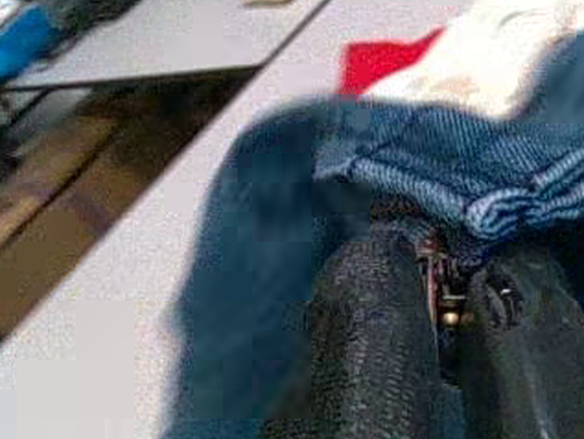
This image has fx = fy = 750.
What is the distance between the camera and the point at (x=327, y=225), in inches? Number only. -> 5.1
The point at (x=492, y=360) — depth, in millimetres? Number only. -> 67
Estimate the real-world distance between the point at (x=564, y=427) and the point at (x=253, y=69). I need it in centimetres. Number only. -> 75.3
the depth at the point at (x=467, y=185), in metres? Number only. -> 0.094
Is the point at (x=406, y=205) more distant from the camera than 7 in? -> no
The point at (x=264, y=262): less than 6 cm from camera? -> no
